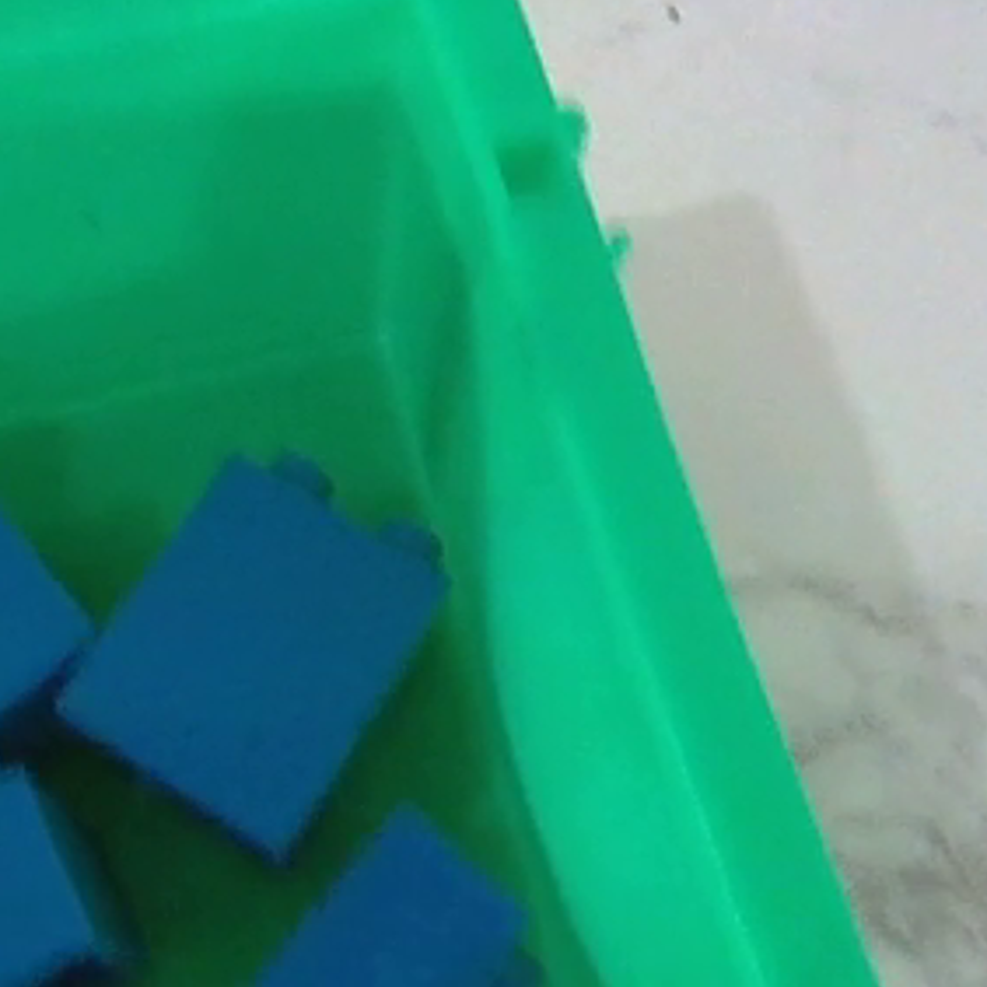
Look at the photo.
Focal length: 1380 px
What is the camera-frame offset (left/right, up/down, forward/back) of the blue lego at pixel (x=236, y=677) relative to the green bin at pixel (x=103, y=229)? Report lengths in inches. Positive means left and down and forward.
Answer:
[-0.6, +2.0, +0.0]
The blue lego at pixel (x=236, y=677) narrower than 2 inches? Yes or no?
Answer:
Yes.
